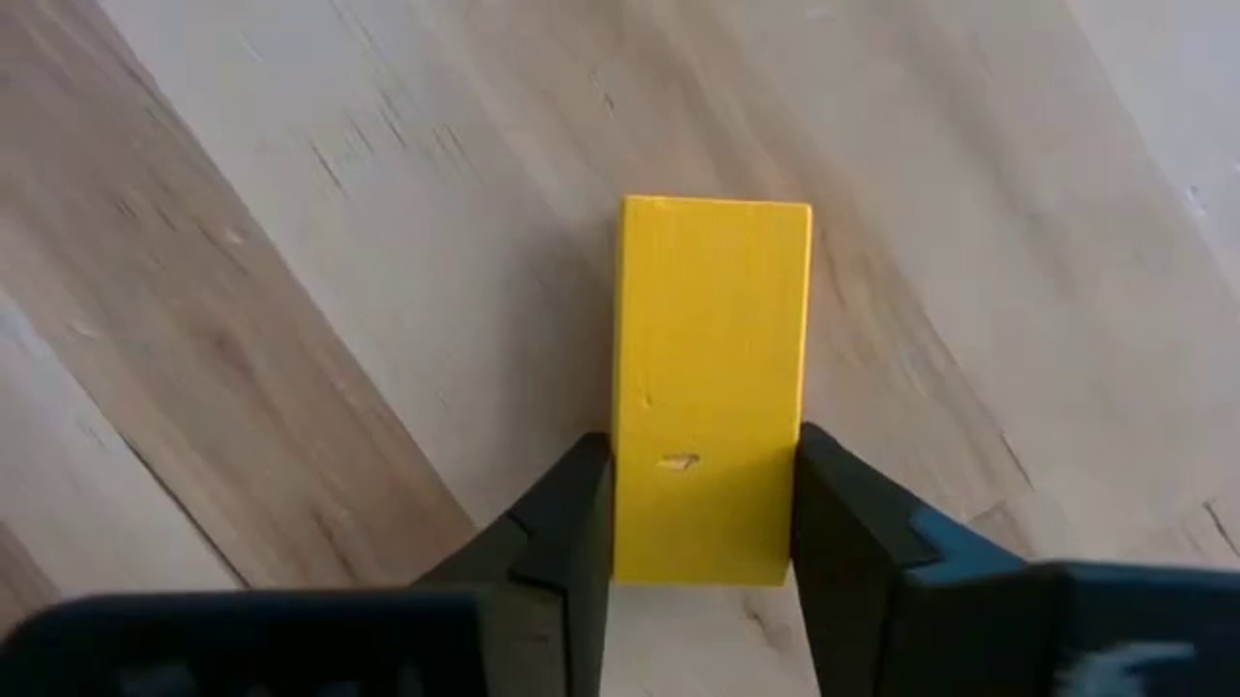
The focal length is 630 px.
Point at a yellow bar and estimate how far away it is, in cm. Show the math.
Position in the image: (710, 368)
Edge pixels: (702, 584), (715, 199)
Apparent size = √((715 - 702)² + (584 - 199)²) = 385 px
Physical size ≈ 5.7 cm
Depth = focal length · physical size / apparent size = 630 · 5.7 / 385 = 9.3 cm
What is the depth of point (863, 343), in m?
0.108
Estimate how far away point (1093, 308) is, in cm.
10.8
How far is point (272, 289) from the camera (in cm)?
10.7
